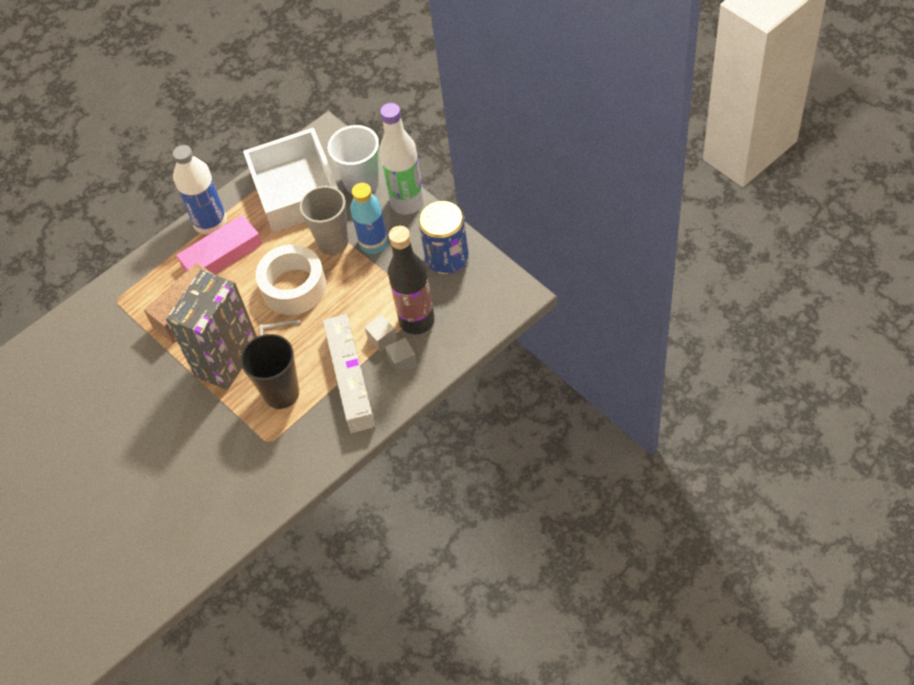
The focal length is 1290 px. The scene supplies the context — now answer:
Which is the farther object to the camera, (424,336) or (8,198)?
(8,198)

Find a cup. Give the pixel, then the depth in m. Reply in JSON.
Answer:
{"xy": [326, 218], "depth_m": 2.197}

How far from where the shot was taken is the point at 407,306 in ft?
6.658

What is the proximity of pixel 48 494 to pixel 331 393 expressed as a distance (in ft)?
1.522

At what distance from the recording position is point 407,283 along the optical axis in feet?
6.490

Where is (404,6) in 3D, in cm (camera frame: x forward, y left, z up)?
(383.2, 15.7, 99.8)

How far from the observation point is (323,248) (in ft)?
7.171

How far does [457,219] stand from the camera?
207.9 centimetres

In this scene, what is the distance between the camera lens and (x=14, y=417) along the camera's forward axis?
2.081 metres

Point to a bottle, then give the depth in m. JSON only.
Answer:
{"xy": [368, 220], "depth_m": 2.117}

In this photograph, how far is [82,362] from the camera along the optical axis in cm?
212.7

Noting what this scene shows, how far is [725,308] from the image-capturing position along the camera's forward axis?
10.401 feet

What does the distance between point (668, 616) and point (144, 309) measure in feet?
4.377

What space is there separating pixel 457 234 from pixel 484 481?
102.8 cm

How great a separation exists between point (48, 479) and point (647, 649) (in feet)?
4.392

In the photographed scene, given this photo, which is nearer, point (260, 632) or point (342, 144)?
point (342, 144)

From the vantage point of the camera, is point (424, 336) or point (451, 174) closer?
point (424, 336)

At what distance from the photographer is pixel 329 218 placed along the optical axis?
7.213 ft

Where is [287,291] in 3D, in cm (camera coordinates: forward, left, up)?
(210.6, 27.7, 8.3)
